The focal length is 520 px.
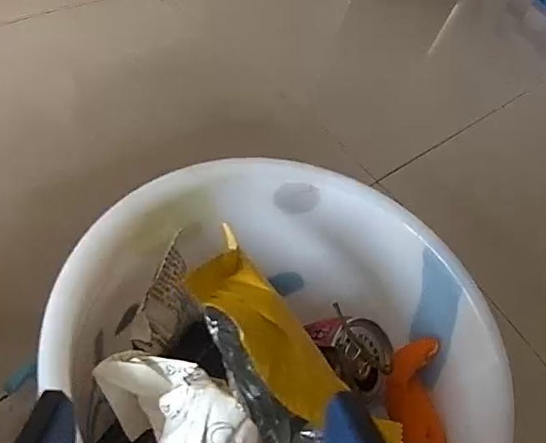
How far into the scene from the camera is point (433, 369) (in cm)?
23.7

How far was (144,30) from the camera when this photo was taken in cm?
84.6

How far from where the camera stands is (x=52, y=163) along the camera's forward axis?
593mm

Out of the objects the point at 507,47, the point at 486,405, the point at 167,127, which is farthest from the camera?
the point at 507,47

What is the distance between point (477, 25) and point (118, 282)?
1642mm

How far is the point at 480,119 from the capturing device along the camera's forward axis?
41.25 inches

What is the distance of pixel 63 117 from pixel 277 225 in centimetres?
50.9

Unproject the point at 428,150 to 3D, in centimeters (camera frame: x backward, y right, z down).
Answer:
(-88.4, 27.7, -12.8)

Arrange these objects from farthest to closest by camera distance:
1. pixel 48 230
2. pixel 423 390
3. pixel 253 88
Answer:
pixel 253 88
pixel 48 230
pixel 423 390

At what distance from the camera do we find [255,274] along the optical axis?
6.84 inches

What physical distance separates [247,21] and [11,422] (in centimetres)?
84.3

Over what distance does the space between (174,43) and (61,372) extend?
31.02 inches

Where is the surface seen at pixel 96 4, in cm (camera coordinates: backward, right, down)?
(-86.4, -31.3, -41.4)

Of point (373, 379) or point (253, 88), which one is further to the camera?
point (253, 88)

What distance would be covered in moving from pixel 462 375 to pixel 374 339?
0.188 feet

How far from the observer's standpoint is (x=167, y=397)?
0.16m

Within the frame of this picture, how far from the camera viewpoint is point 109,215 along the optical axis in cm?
19.1

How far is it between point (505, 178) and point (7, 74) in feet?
2.91

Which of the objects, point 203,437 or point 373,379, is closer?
point 203,437

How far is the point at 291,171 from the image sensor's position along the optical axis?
235mm

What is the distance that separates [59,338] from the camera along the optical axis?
0.16 meters

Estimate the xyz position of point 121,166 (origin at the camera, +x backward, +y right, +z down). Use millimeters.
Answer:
(-625, -188, -71)

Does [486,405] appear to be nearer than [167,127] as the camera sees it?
Yes
